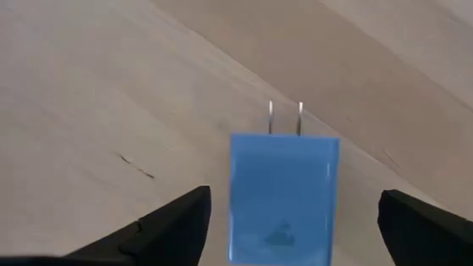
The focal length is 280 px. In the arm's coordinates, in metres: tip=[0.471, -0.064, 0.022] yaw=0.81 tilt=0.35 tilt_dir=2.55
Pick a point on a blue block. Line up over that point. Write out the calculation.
Blue block: pixel (283, 164)
Going straight down, the gripper lands at: (296, 195)
Error right in the picture ≈ -0.005 m
Error up in the picture ≈ 0.013 m
Picture right, in the arm's axes = (cos(yaw), sin(yaw)) = (cos(0.81), sin(0.81)) = (0.689, 0.724)
Picture up, in the arm's axes = (-sin(yaw), cos(yaw)) = (-0.724, 0.689)
Move = error right × picture right + error up × picture up = -0.005 × (0.689, 0.724) + 0.013 × (-0.724, 0.689) = (-0.013, 0.005) m
Target = tip + move = (0.471, -0.064) + (-0.013, 0.005) = (0.458, -0.059) m
Length of the move = √((-0.013)² + 0.005²) = 0.014 m
Lined up to begin with (within 0.02 m)? 0.014 < 0.02, so yes
